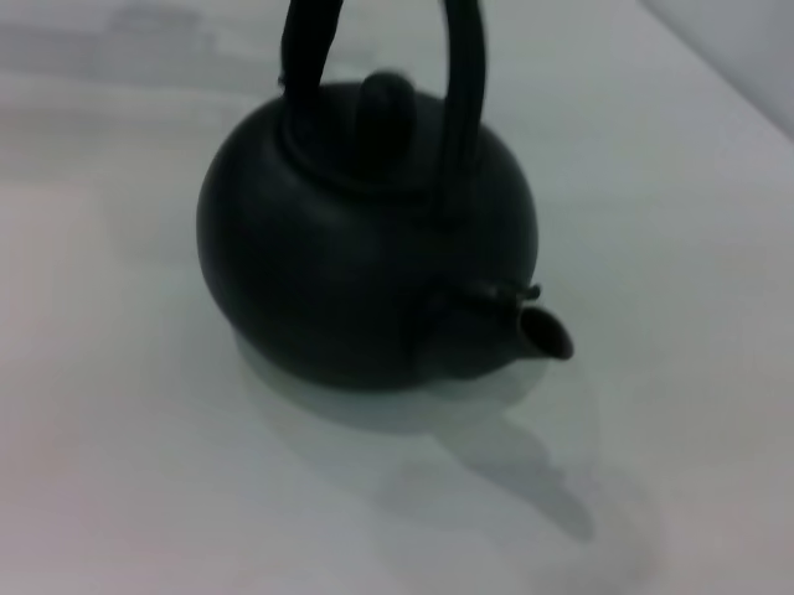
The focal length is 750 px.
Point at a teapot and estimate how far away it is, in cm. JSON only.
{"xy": [367, 223], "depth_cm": 23.6}
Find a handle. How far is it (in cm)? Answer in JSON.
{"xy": [467, 34], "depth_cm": 20.8}
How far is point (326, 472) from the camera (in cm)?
26.7
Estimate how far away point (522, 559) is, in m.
0.253
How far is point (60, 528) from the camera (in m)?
0.240
